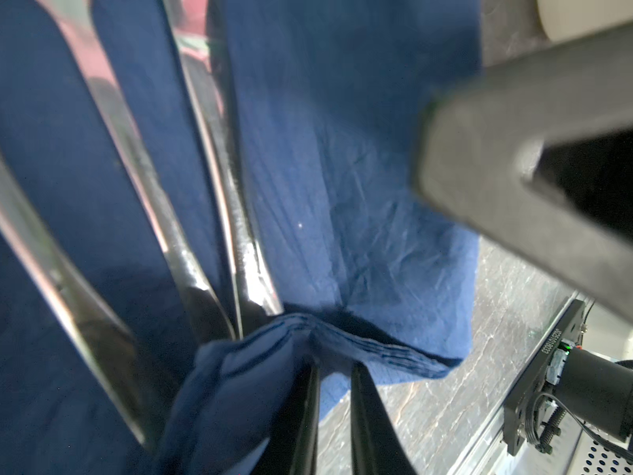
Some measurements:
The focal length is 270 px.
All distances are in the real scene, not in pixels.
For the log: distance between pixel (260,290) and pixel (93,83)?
0.06 meters
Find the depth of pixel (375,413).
0.07 meters
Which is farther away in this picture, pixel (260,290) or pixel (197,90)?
pixel (260,290)
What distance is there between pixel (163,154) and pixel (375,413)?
0.08 meters
